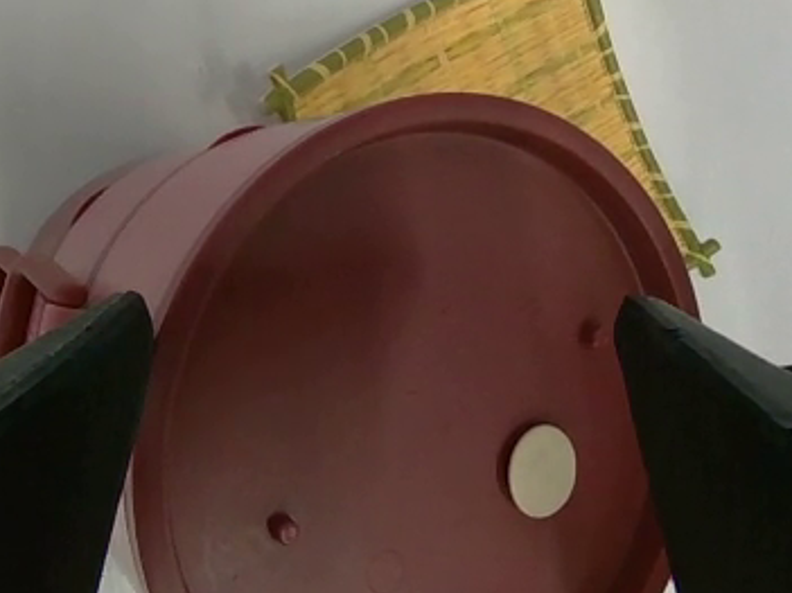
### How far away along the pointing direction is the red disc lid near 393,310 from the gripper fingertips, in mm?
Close to 23 mm.

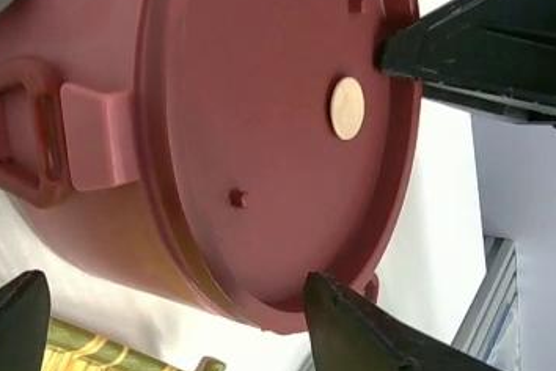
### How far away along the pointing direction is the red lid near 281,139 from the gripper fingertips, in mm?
Close to 50 mm.

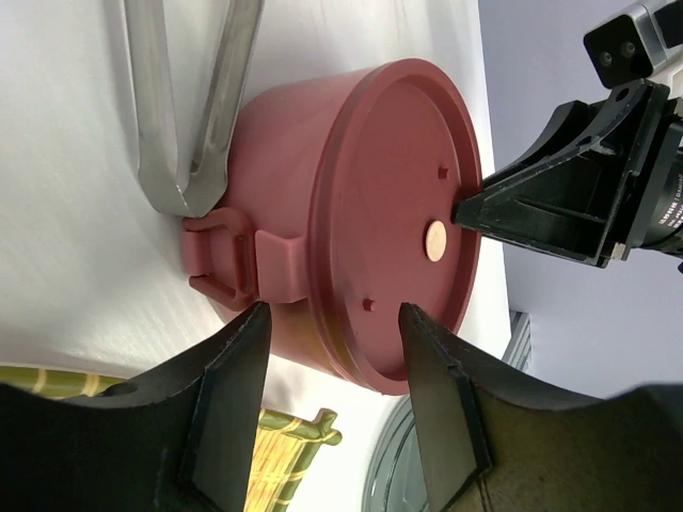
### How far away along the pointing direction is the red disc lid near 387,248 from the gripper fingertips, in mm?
Close to 37 mm.

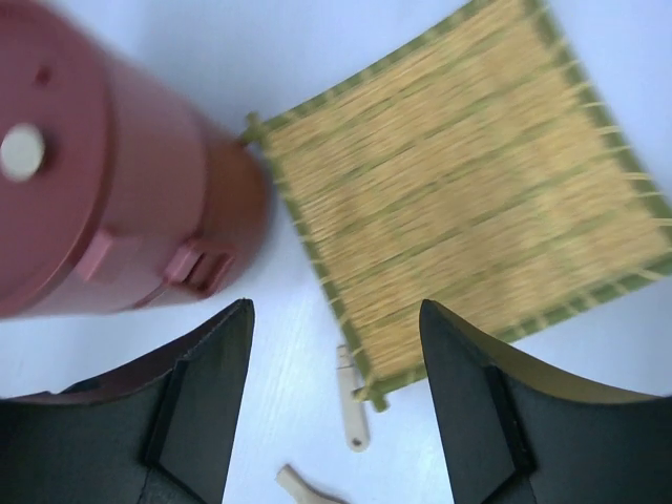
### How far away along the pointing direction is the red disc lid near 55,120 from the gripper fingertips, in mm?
Close to 72 mm.

